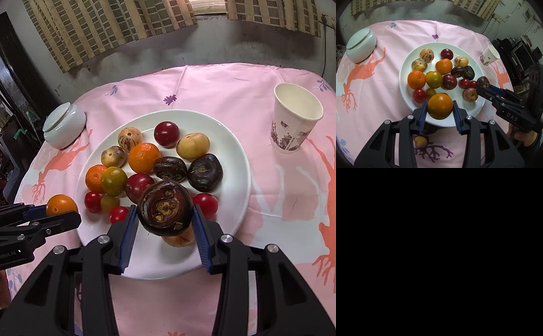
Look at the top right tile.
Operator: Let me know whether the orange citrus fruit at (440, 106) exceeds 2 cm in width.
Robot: yes
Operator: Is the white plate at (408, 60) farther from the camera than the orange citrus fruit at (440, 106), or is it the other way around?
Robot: the white plate
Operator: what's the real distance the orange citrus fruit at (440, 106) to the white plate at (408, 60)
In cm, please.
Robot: about 15.7 cm
